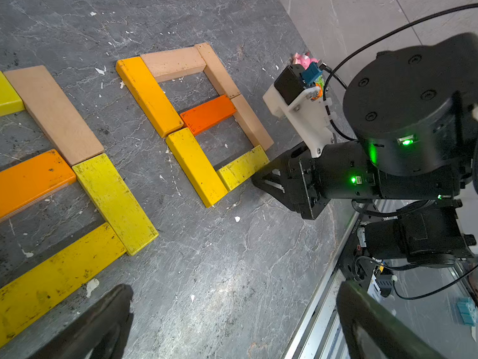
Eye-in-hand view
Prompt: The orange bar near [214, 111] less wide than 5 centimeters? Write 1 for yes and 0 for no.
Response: 1

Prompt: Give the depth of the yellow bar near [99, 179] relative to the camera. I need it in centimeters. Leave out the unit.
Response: 19.1

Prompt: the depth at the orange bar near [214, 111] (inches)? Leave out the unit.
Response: 11.5

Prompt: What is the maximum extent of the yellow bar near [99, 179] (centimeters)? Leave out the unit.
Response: 8.8

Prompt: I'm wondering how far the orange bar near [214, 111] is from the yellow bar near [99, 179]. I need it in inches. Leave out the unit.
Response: 6.4

